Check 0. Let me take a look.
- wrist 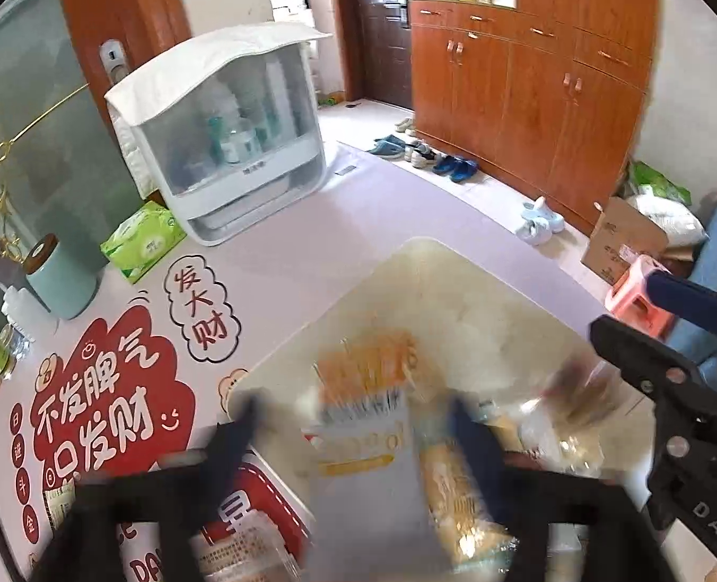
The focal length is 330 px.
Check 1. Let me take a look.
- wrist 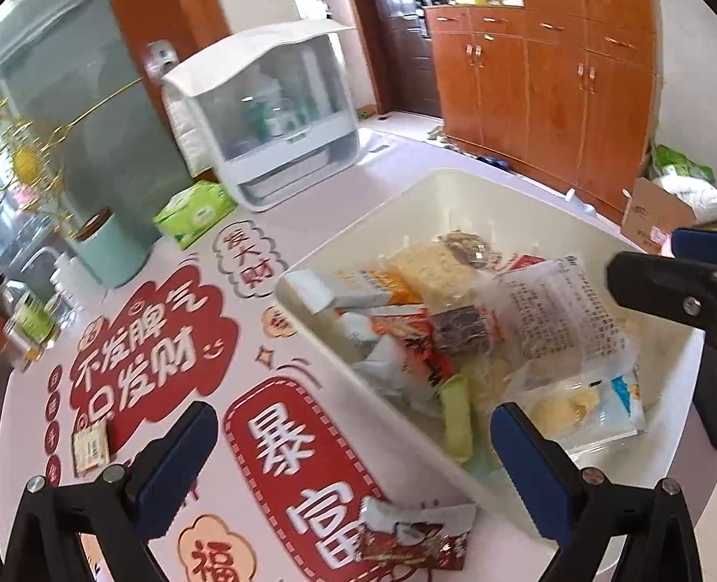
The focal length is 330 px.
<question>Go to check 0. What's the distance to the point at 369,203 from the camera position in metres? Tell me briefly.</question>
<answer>The point at 369,203 is at a depth of 0.502 m.</answer>
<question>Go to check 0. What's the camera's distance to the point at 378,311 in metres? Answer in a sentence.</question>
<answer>The distance from the camera to the point at 378,311 is 0.330 m.</answer>
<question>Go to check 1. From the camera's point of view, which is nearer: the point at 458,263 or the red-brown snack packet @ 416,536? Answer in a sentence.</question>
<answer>Of the point at 458,263 and the red-brown snack packet @ 416,536, the lower depth value goes to the red-brown snack packet @ 416,536.</answer>
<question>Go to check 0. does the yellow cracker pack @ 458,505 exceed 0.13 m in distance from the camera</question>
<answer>yep</answer>
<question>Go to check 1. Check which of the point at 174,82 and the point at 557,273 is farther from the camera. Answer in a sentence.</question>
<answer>Between the point at 174,82 and the point at 557,273, the more distant from the lens is the point at 174,82.</answer>
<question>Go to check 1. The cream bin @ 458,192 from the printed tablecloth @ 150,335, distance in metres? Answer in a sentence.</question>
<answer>As the crow flies, the cream bin @ 458,192 to the printed tablecloth @ 150,335 is 0.448 m.</answer>
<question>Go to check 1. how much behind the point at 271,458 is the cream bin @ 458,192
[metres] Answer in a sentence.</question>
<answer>Seen from the camera, the cream bin @ 458,192 lies further off than the point at 271,458 by about 0.099 m.</answer>
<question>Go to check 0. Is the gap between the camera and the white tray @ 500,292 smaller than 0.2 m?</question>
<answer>nope</answer>
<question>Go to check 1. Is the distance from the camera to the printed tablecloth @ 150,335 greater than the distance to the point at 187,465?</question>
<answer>yep</answer>
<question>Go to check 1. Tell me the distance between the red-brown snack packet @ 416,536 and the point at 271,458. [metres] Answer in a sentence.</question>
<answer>The distance of the red-brown snack packet @ 416,536 from the point at 271,458 is about 0.142 m.</answer>
